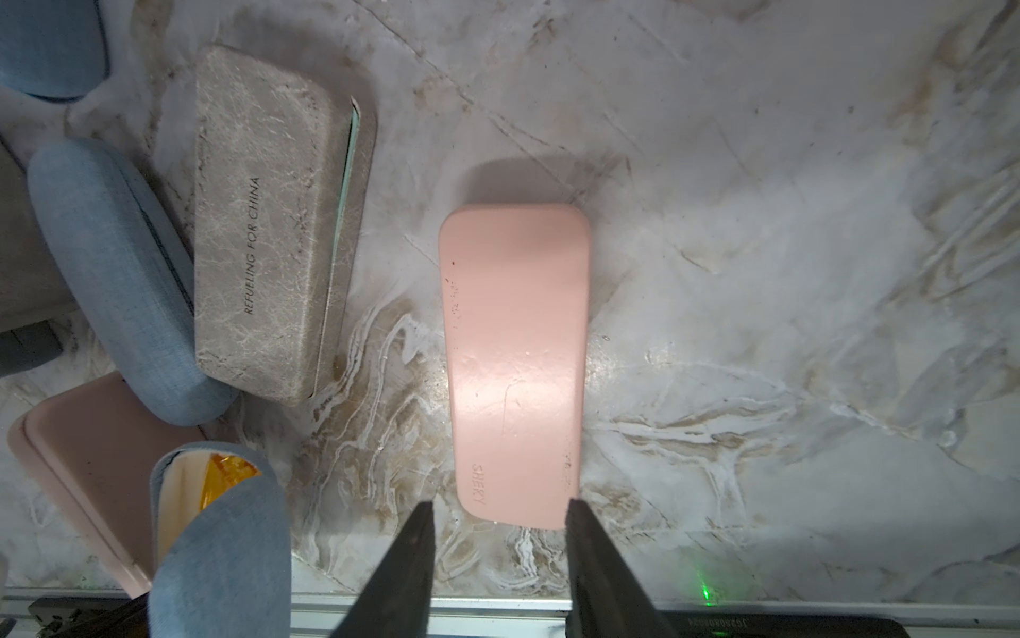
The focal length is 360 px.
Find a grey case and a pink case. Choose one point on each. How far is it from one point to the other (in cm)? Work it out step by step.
Grey case: pixel (285, 140), depth ≈ 15.7 cm
Pink case: pixel (515, 253), depth ≈ 15.7 cm
Offset across the image ≈ 11.1 cm
Depth offset = 15.7 − 15.7 = 0.0 cm
Straight-line distance = √(offset across the image² + depth offset²) = √(11.1² + 0.0²) = 11.1 cm
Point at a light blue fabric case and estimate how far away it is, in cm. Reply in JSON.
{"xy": [122, 260], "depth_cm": 19.0}
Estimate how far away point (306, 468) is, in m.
0.262
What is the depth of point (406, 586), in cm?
6.8
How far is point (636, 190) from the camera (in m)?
0.167
